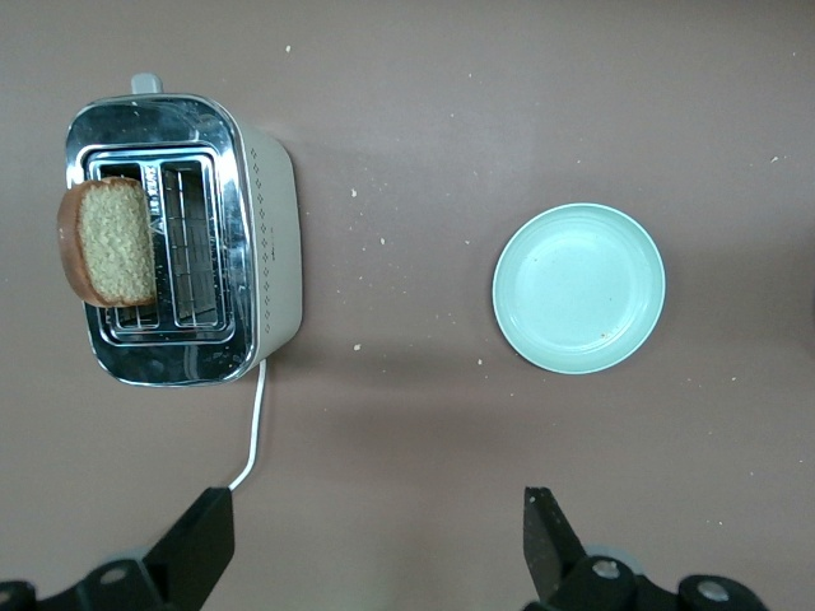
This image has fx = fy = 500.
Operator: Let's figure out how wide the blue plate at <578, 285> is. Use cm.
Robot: Probably around 19.6 cm.
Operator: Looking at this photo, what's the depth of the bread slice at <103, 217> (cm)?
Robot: I'd say 38.4 cm.
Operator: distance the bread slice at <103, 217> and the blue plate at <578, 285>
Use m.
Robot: I get 0.483 m.
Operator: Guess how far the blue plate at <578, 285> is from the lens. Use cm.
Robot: Depth: 58.1 cm.
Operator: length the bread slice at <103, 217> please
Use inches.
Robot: 3.8 in.
